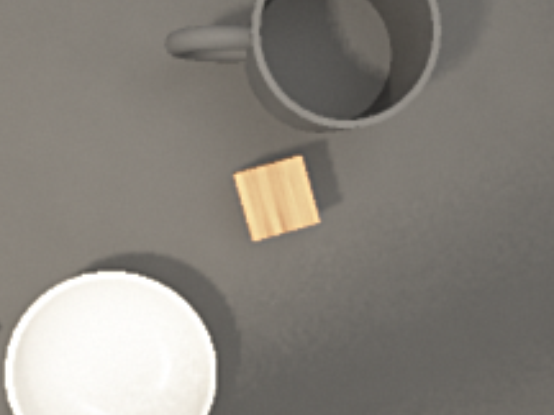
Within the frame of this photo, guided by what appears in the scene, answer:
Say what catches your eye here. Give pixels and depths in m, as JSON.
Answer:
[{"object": "mug", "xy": [332, 34], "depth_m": 0.444}, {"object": "cube", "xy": [275, 198], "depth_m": 0.418}, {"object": "bowl", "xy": [111, 372], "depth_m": 0.446}]

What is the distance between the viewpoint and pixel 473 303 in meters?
0.462

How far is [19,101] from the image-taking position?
0.439m

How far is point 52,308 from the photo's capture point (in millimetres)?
429

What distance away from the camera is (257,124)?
0.448 m
